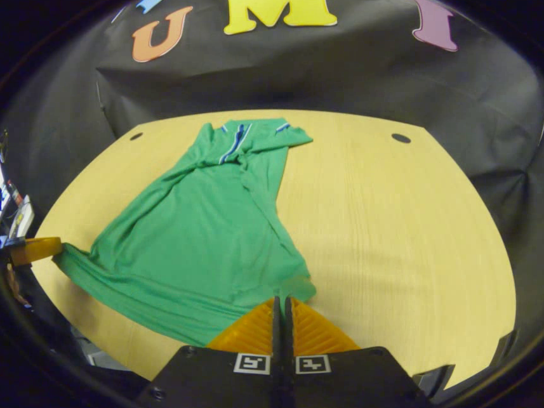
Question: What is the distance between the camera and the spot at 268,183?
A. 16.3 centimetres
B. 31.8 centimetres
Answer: B.

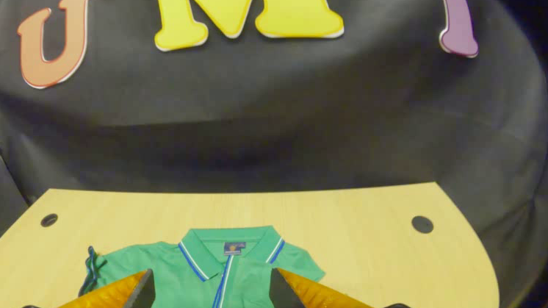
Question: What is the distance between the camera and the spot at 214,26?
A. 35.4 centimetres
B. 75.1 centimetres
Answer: A.

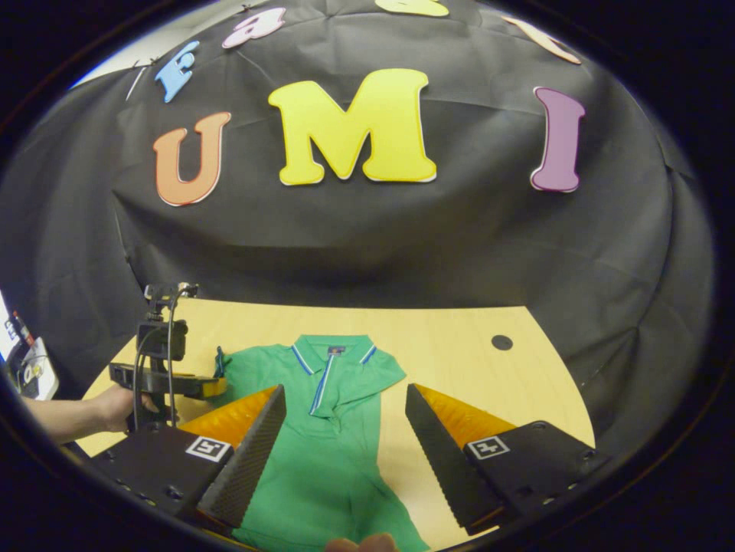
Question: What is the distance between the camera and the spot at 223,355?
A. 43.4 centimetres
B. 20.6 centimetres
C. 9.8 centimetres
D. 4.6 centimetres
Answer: A.

